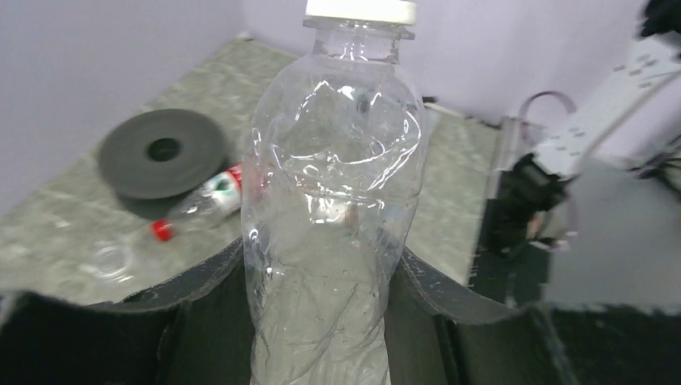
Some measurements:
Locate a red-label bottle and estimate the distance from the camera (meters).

(209, 196), 0.54 meters

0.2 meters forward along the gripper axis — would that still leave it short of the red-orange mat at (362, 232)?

not in frame

